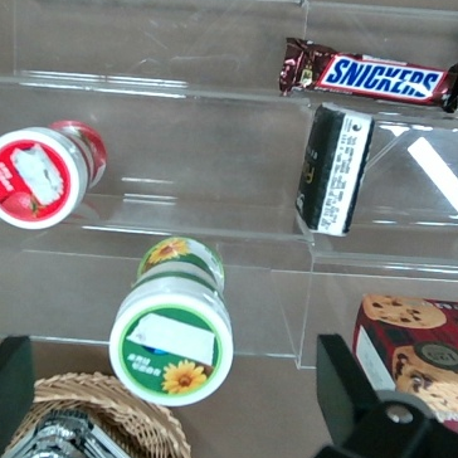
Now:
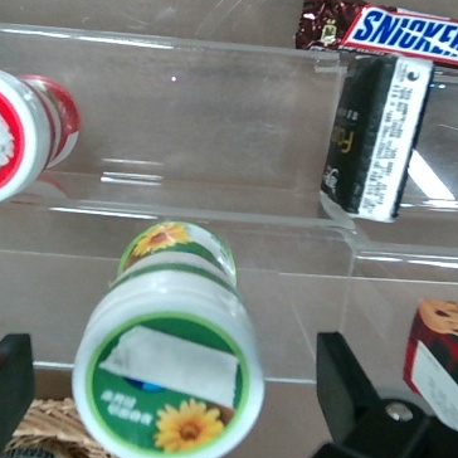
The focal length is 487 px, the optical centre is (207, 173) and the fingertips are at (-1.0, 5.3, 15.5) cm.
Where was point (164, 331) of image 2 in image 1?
[167, 317]
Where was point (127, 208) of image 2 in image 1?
[143, 226]
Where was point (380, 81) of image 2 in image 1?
[332, 131]
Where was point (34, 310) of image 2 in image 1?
[77, 301]
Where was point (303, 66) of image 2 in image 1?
[281, 109]
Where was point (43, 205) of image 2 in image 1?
[82, 224]
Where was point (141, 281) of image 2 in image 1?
[153, 283]
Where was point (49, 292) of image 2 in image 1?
[88, 288]
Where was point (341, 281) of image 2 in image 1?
[307, 275]
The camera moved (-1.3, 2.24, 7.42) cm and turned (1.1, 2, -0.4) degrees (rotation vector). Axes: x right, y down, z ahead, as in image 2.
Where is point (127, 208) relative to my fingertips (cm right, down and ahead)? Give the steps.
Same point in image 1: (143, 226)
Lens distortion: small
Without the rotation = (143, 226) rotated by (-1.1, -2, 0.4) degrees = (125, 235)
Disparity in y = 235 − 208 = 27 px
Pixels from centre = 235 − 173 = 62 px
Depth = (focal length × move down − pixels from centre × move ahead) / disparity = (487 × 2.24 − 62 × 7.42) / 27 = (1090.88 − 460.04) / 27 = 630.84 / 27 = 23.4 cm
Right of the camera = (x − centre x) × depth / focal length = (127 − 207) × 23.4 / 487 = -3.8 cm
Down from the camera = (y − centre y) × depth / focal length = (208 − 173) × 23.4 / 487 = 1.7 cm
From the fingertips = (right, down, depth) − fingertips = (-3.8, 1.7, 23.4) − (-1.0, 5.3, 15.5) = (-2.8, -3.6, 7.9) cm
Between the fingers? no
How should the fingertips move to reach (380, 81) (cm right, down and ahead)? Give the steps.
Same point in image 1: (332, 131)
Lens distortion: small
Without the rotation = (332, 131) rotated by (-1.1, -2, 0.4) degrees = (314, 142)
Disparity in x = 314 − 380 = -66 px
Pixels from centre = 314 − 207 = 107 px
Depth = (focal length × move right − pixels from centre × move ahead) / disparity = (487 × (-1.3) − 107 × 7.42) / (-66) = (-633.1 − 793.94) / (-66) = -1427.04 / (-66) = 21.6 cm
Right of the camera = (x − centre x) × depth / focal length = (380 − 207) × 21.6 / 487 = 7.7 cm
Down from the camera = (y − centre y) × depth / focal length = (81 − 173) × 21.6 / 487 = -4.1 cm
From the fingertips = (right, down, depth) − fingertips = (7.7, -4.1, 21.6) − (-1.0, 5.3, 15.5) = (8.7, -9.4, 6.1) cm
Between the fingers? no
